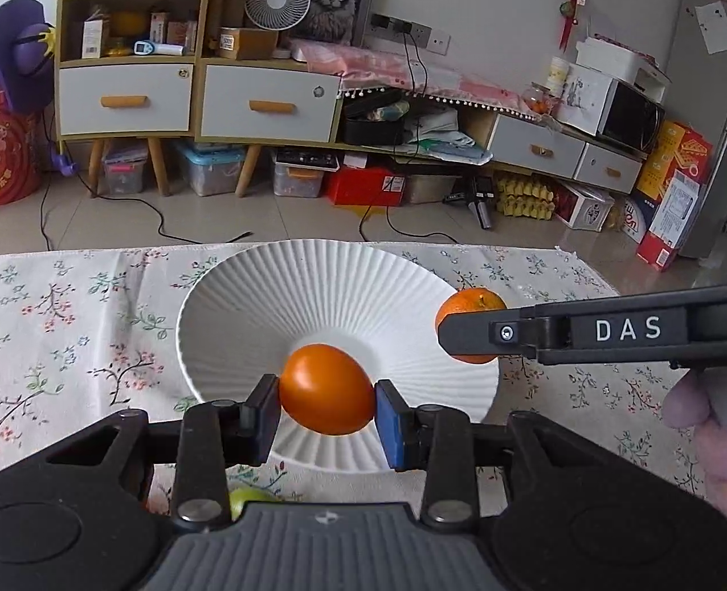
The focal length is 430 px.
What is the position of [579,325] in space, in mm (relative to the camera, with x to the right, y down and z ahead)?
(64, 9, 113)

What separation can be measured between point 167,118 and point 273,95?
28.5 cm

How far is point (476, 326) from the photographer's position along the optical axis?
166 millimetres

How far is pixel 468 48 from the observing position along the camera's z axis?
1.349m

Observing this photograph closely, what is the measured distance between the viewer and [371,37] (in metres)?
1.227

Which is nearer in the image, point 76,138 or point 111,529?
point 111,529

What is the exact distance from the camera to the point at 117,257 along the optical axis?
13.03 inches

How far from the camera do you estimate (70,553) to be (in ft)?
0.133

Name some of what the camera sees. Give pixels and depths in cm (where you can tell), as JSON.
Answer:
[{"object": "smooth orange tomato", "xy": [326, 387], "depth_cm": 13.9}, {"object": "white ribbed plate", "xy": [248, 298], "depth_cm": 29.7}, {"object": "green fruit", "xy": [248, 497]}, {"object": "drawer cabinet", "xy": [203, 98], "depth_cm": 94.3}, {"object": "mandarin", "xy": [468, 305]}, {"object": "floral tablecloth", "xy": [25, 331], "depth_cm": 24.5}]

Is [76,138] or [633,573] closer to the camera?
[633,573]

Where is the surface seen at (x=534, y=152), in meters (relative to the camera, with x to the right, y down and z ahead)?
(0.621, -0.506, 1.380)

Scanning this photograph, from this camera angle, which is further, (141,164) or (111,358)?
(141,164)

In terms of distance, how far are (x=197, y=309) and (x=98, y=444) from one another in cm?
19.1

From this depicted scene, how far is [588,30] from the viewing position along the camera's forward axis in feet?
4.572

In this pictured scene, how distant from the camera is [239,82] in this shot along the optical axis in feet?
3.111

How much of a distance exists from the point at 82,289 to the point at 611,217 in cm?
208.8

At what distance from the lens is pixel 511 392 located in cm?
32.3

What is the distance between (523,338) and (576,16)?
1.901 metres
